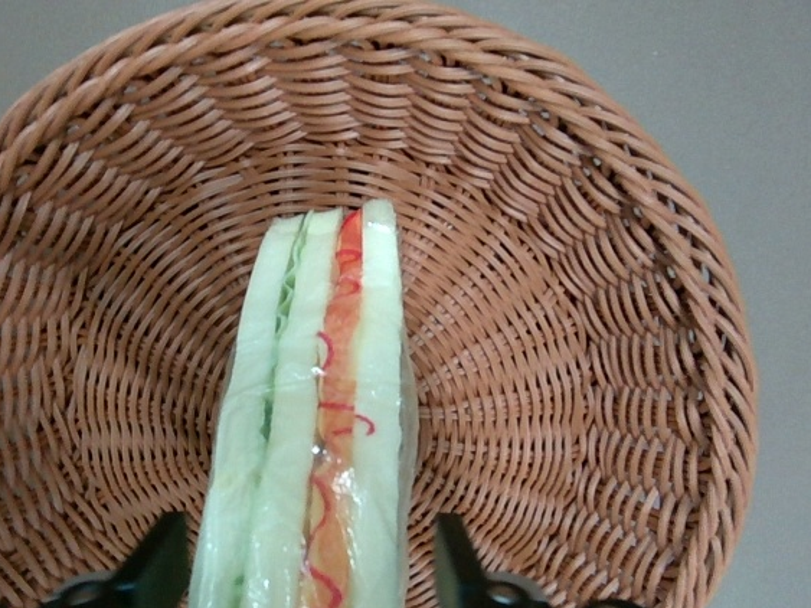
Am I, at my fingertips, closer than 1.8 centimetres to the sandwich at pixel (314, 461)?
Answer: No.
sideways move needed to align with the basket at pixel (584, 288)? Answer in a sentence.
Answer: That's 9.8 centimetres to the right.
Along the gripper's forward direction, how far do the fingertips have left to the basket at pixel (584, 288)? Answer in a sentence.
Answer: The basket at pixel (584, 288) is 5.8 centimetres ahead.
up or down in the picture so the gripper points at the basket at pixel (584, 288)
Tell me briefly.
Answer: Should be up.
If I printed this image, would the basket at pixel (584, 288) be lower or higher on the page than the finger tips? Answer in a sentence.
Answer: The basket at pixel (584, 288) is higher in the image.
